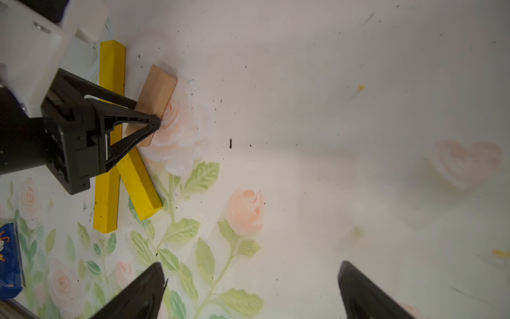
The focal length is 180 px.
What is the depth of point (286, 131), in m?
0.175
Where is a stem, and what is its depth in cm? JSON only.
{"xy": [232, 246], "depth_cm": 20.0}
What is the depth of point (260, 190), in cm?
18.6
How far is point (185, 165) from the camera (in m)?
0.221
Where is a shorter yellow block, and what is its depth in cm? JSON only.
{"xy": [137, 181], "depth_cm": 22.9}
